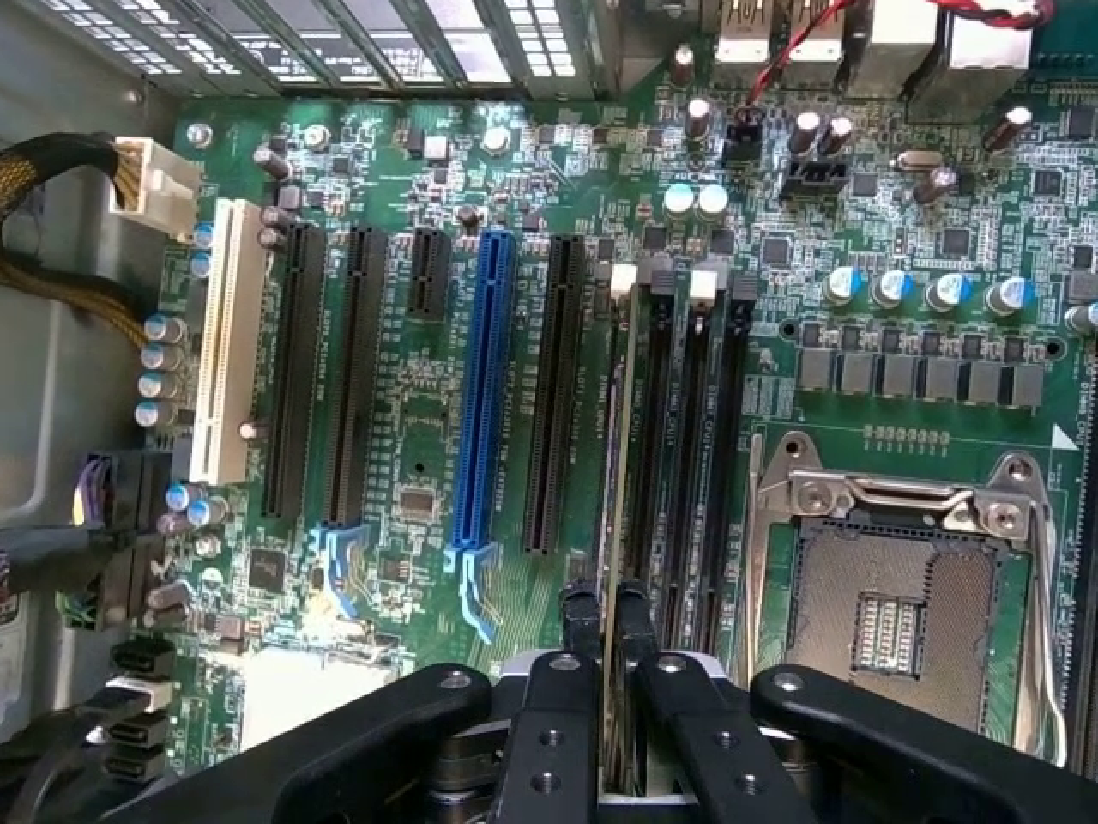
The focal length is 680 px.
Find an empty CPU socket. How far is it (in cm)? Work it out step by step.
Location: (892, 601)
Edges: (748, 570), (1030, 597)
Span in the image = √((1030 - 748)² + (597 - 570)²) = 283 px
Actual span ≈ 7.1 cm
Distance = focal length × actual span / span in the image = 680 × 7.1 / 283 = 17.1 cm
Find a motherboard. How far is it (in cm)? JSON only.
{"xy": [412, 447], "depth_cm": 20.5}
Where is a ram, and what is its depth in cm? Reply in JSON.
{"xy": [615, 450], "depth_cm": 19.0}
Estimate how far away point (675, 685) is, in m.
0.104
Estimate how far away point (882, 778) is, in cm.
8.7
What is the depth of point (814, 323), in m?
0.184
